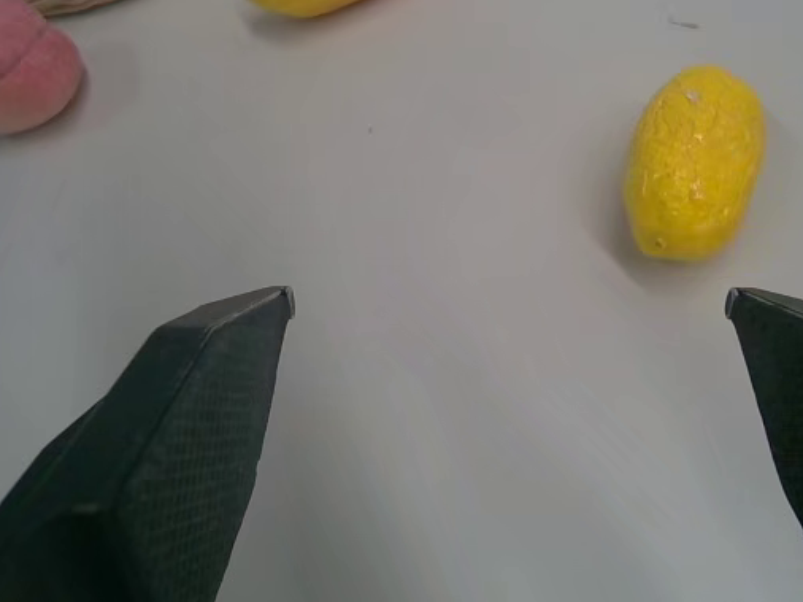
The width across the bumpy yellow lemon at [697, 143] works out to 4 cm.
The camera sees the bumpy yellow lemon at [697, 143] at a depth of 21 cm.
